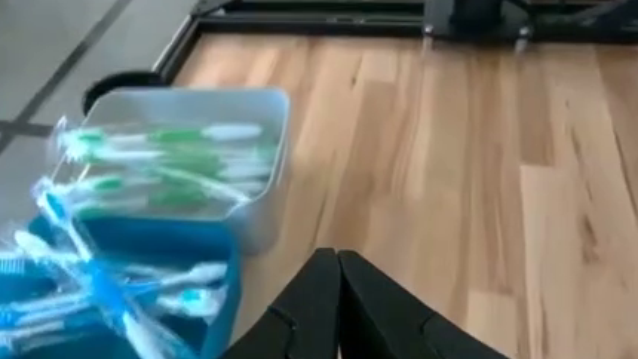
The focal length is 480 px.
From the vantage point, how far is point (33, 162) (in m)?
1.817

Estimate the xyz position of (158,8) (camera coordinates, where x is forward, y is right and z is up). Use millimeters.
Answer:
(2524, -855, 907)

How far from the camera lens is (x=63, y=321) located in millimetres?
328

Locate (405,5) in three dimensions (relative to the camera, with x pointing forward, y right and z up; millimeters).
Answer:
(652, 114, 231)

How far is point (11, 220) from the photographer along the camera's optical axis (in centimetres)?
162.7

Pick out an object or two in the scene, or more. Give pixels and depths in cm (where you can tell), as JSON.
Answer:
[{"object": "blue bin", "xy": [98, 303], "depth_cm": 33.1}, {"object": "clear bin", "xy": [187, 169]}]

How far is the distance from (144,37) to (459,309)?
7.628 ft

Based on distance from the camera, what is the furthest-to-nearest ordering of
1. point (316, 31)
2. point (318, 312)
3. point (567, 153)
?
1. point (316, 31)
2. point (567, 153)
3. point (318, 312)

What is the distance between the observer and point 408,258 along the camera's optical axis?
41.5cm

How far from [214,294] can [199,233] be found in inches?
2.21

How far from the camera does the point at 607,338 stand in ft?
1.174

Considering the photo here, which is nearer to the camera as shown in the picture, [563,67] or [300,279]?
[300,279]

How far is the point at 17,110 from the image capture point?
2.051 m

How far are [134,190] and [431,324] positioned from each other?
382 mm

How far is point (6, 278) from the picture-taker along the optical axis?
35.9cm

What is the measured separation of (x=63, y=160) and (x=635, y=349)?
472 millimetres

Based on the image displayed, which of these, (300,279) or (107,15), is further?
(107,15)

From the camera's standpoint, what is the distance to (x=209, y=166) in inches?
17.10
